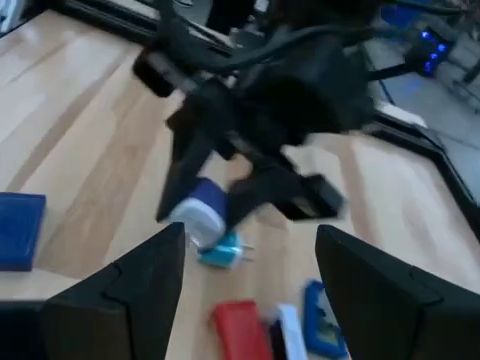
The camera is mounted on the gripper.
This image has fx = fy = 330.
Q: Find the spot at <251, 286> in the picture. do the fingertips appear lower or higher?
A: Higher
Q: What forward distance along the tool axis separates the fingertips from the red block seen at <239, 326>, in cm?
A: 10 cm
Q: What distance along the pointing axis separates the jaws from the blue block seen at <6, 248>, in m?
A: 0.10 m
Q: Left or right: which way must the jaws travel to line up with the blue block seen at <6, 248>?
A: Left
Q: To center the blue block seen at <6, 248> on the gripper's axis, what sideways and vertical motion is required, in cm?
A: 16 cm to the left, 7 cm down
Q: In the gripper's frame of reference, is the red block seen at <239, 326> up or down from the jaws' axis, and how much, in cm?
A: 14 cm down
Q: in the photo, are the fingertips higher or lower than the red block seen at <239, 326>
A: Higher
